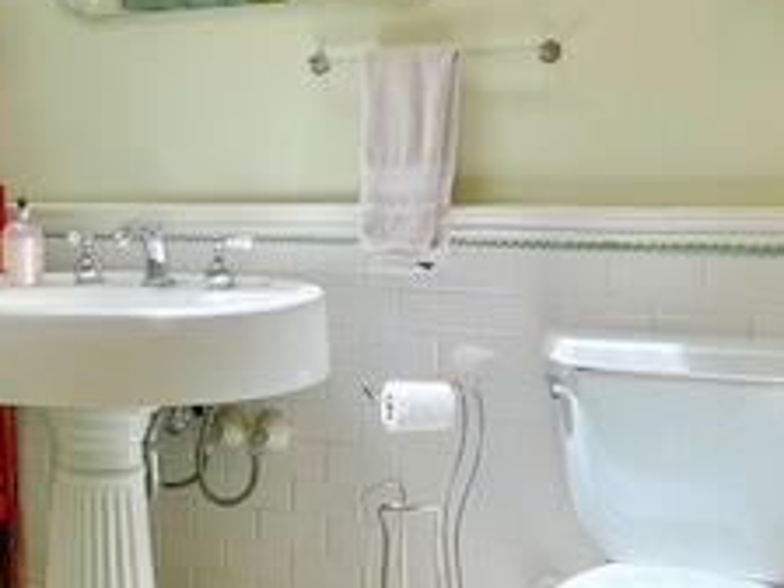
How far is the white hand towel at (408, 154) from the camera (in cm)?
162.3
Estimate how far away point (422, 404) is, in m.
1.47
